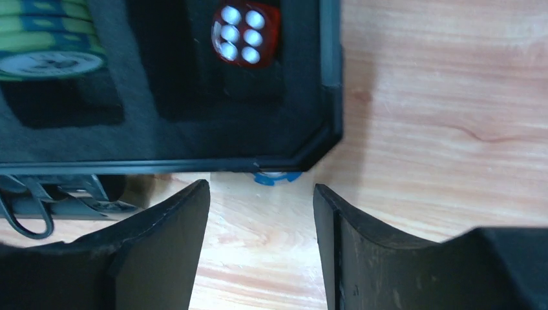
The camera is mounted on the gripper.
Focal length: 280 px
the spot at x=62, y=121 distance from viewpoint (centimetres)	9.6
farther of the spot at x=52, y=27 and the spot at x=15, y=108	spot at x=15, y=108
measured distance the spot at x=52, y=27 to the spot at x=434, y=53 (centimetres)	13.2
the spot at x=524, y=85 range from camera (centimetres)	11.5
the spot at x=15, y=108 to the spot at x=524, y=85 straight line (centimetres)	19.4
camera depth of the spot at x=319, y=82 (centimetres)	7.6
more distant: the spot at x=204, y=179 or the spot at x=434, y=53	spot at x=204, y=179
